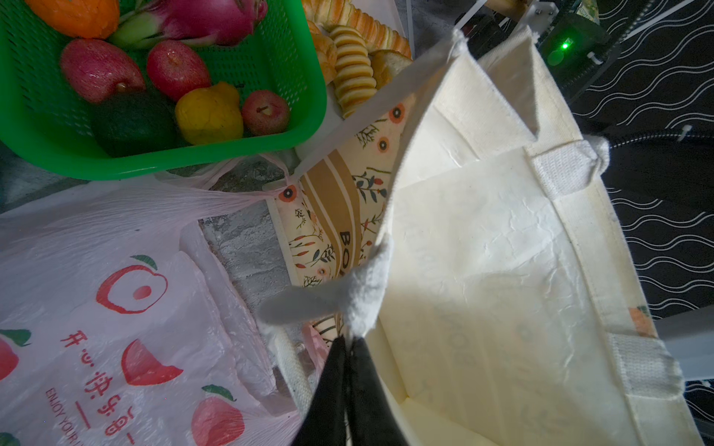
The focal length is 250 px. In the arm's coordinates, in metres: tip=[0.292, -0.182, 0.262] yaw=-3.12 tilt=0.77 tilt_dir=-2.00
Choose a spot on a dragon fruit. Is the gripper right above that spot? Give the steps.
Dragon fruit: pixel (204, 22)
Where the gripper would land: (271, 293)
Gap right in the picture ≈ -0.096 m
Gap up in the picture ≈ 0.277 m
Picture right, in the arm's axes = (cos(yaw), sin(yaw)) = (cos(-3.12), sin(-3.12)) = (-1.000, -0.022)
Picture up, in the arm's axes = (-sin(yaw), cos(yaw)) = (0.022, -1.000)
Move = gap right × picture right + gap up × picture up = -0.096 × (-1.000, -0.022) + 0.277 × (0.022, -1.000) = (0.102, -0.275) m
Target = tip + move = (0.292, -0.182) + (0.102, -0.275) = (0.394, -0.457) m
Length of the move = √(0.102² + (-0.275)²) = 0.293 m
Lined up (within 0.02 m)? 0.293 ≥ 0.02, so no
